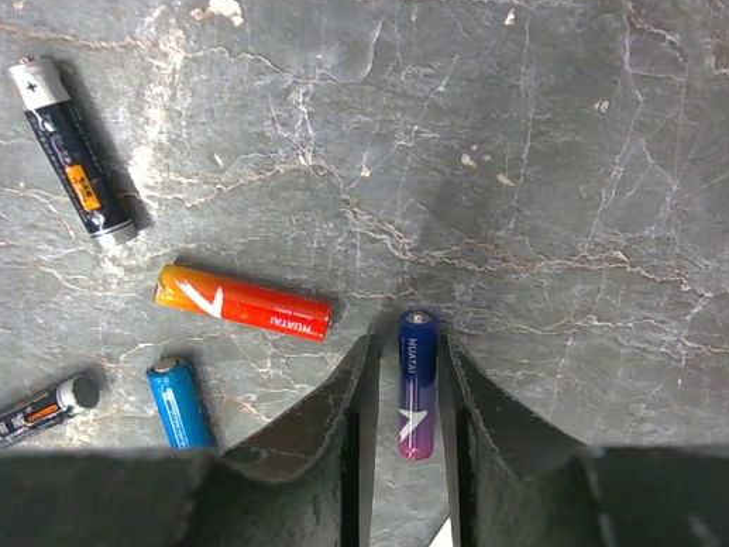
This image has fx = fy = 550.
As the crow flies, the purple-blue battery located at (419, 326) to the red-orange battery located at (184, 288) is six centimetres.
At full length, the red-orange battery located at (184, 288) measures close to four centimetres.
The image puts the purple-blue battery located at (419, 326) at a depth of fourteen centimetres.
